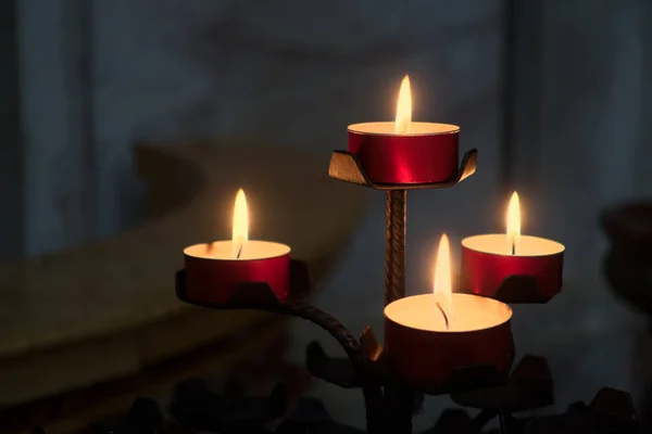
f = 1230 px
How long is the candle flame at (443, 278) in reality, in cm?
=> 2.8 cm.
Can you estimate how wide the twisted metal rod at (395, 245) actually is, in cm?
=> 0.7 cm.
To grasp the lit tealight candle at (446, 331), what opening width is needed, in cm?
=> 3.8 cm.
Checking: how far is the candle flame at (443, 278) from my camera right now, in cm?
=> 38.9 cm.
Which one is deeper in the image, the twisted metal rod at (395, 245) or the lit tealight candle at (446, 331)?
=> The twisted metal rod.
